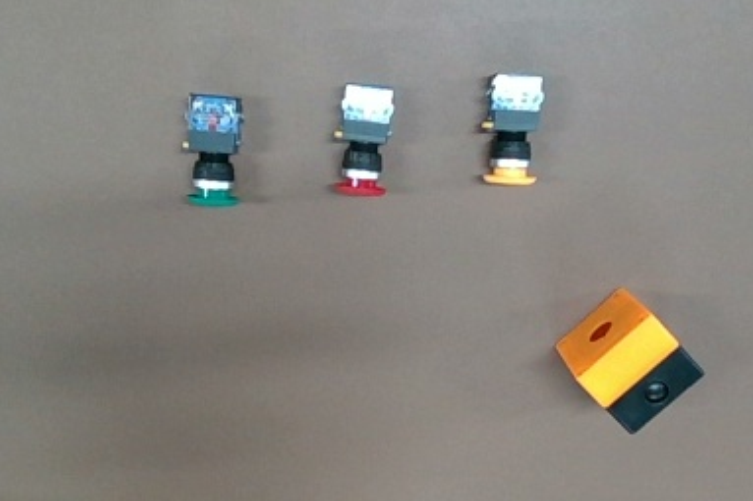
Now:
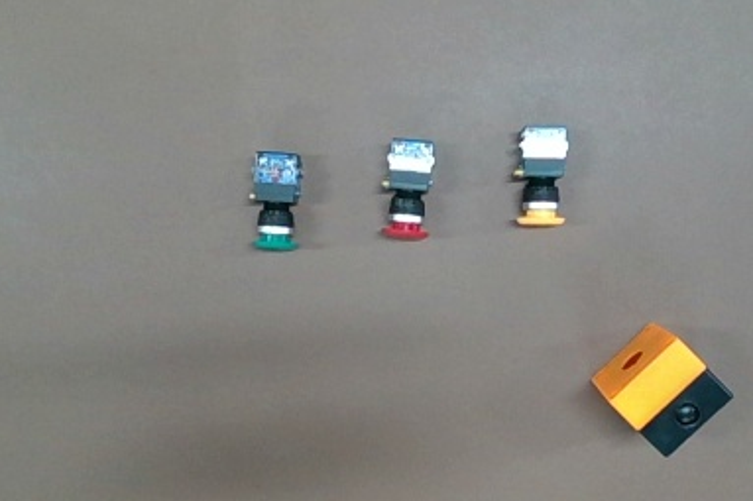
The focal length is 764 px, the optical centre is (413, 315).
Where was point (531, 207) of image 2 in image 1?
[500, 164]
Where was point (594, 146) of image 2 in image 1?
[571, 96]
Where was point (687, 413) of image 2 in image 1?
[655, 391]
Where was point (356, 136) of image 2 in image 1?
[305, 76]
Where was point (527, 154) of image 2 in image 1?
[498, 105]
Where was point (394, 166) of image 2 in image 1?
[348, 114]
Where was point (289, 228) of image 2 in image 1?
[229, 183]
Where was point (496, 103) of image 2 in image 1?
[464, 42]
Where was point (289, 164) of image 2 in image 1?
[228, 108]
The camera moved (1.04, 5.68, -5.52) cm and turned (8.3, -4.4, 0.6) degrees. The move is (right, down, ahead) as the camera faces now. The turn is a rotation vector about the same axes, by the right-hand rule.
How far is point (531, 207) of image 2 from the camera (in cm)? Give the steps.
In image 1: (500, 164)
Lens distortion: small
Without the rotation = (500, 164) rotated by (-8.3, 4.4, -0.6) degrees = (557, 274)
Parallax in y = 274 - 207 = 67 px
Pixels from centre = 274 - 315 = -41 px
Depth = (focal length * move down - pixels from centre * move ahead) / parallax = (764 * 5.68 - (-41) * (-5.52)) / 67 = (4339.52 - 226.32) / 67 = 4113.2 / 67 = 61.4 cm
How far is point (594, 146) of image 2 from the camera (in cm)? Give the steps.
In image 1: (571, 96)
Lens distortion: small
Without the rotation = (571, 96) rotated by (-8.3, 4.4, -0.6) degrees = (626, 207)
Parallax in y = 207 - 146 = 61 px
Pixels from centre = 207 - 315 = -108 px
Depth = (focal length * move down - pixels from centre * move ahead) / parallax = (764 * 5.68 - (-108) * (-5.52)) / 61 = (4339.52 - 596.16) / 61 = 3743.36 / 61 = 61.4 cm
